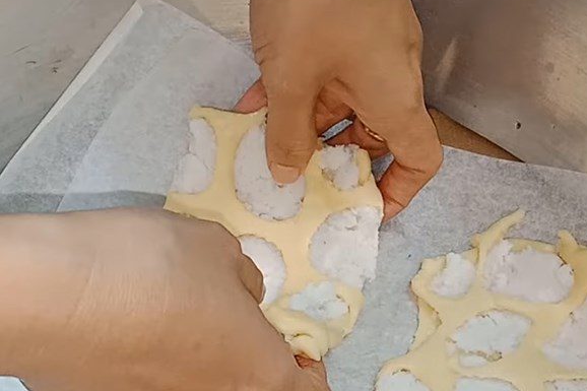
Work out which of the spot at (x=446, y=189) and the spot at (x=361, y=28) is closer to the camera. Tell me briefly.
Going with the spot at (x=361, y=28).
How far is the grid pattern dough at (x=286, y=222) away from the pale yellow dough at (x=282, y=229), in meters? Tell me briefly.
~0.004 m
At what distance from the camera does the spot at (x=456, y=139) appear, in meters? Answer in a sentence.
It's 0.831 m away.
